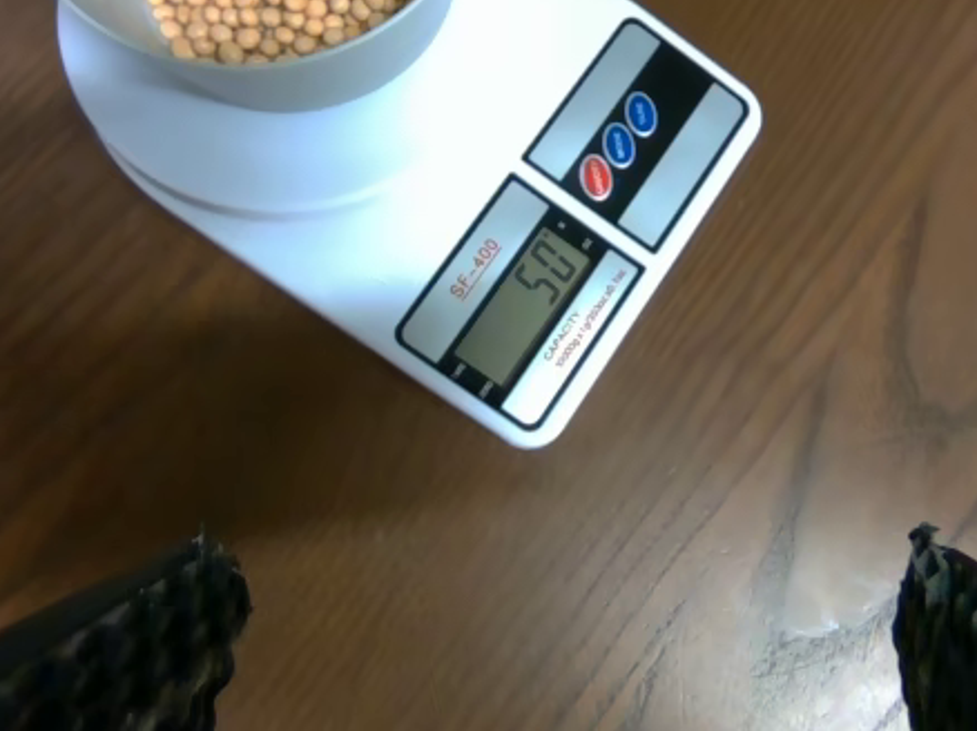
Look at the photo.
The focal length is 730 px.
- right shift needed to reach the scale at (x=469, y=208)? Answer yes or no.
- no
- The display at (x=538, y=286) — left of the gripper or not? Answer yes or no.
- yes
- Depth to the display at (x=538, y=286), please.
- 9.3 inches
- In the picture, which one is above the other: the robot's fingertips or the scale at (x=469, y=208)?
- the scale at (x=469, y=208)
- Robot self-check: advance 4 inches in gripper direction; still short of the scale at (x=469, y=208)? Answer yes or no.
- yes
